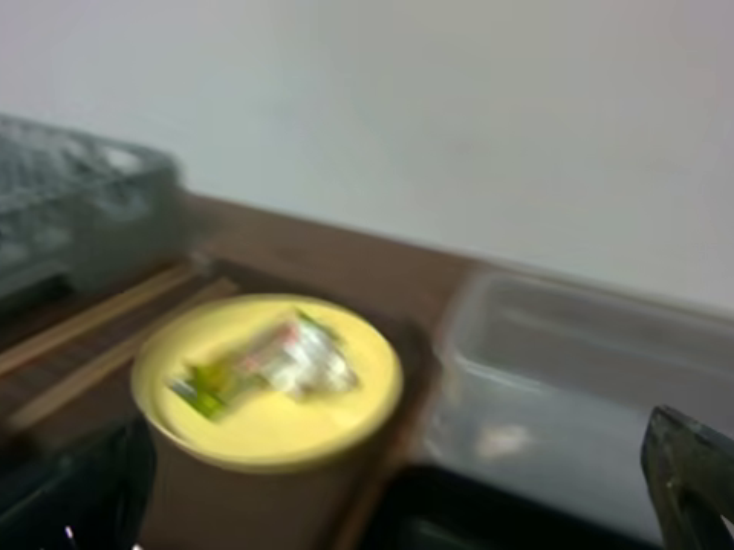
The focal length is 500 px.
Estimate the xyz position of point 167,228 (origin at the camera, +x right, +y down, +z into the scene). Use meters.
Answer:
(-0.227, -0.053, 0.575)

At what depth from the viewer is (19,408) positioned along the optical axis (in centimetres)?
34.5

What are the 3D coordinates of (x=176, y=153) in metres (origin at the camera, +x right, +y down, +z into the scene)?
(-0.279, -0.179, 0.739)

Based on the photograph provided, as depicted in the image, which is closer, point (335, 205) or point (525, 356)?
point (525, 356)

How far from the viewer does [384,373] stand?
0.39 meters

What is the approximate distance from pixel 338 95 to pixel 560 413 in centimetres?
48.9

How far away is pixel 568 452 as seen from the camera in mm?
262

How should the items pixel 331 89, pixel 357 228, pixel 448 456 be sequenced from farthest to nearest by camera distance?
pixel 357 228 > pixel 331 89 > pixel 448 456

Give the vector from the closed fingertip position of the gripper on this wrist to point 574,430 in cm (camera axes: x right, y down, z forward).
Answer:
(10.3, 4.6, 15.6)

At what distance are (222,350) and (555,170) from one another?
40.6 cm

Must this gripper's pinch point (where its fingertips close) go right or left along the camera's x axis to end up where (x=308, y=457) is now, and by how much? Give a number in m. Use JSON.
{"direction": "left", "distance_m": 0.040}

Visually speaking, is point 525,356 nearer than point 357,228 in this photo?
Yes

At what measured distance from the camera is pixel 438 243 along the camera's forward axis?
64.4 cm

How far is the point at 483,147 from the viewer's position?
57.6 centimetres

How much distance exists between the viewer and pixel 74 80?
75.6cm

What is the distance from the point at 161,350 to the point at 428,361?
0.21 meters

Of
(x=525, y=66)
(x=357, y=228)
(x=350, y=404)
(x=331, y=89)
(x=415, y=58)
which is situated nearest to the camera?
(x=350, y=404)

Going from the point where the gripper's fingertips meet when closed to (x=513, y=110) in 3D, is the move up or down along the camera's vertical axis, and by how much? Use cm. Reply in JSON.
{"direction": "up", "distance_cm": 21.9}

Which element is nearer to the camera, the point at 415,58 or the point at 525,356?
the point at 525,356

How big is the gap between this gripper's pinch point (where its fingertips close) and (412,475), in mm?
233

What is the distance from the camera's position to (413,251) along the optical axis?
0.63 metres

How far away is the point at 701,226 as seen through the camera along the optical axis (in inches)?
20.54

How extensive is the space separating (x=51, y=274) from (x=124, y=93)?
15.26 inches

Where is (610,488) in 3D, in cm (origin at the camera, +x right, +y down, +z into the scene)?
(13.3, 11.6, 26.3)

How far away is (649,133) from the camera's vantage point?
50.7 cm

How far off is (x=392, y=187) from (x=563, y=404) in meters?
0.43

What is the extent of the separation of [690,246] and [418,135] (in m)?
0.34
